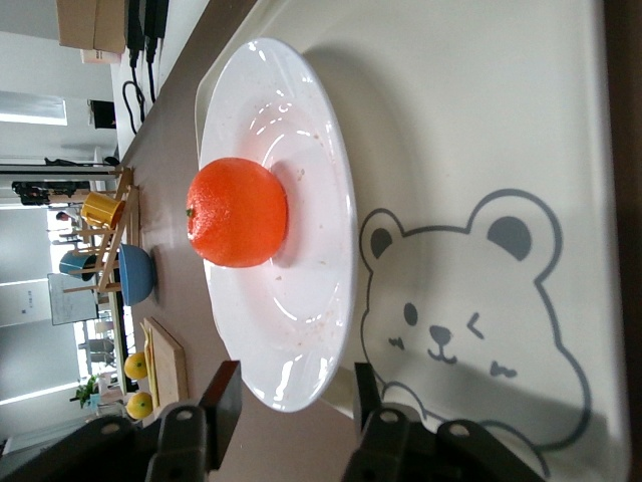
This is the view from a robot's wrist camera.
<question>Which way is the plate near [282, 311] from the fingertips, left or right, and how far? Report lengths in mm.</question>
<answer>left: 18</answer>
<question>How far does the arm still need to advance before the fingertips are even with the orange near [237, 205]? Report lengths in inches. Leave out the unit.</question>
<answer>3.1</answer>
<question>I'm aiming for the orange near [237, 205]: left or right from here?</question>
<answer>left</answer>
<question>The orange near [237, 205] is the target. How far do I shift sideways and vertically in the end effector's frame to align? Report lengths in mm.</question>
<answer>left: 40 / up: 74</answer>
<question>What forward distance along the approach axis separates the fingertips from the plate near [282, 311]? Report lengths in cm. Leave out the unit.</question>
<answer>11.8</answer>
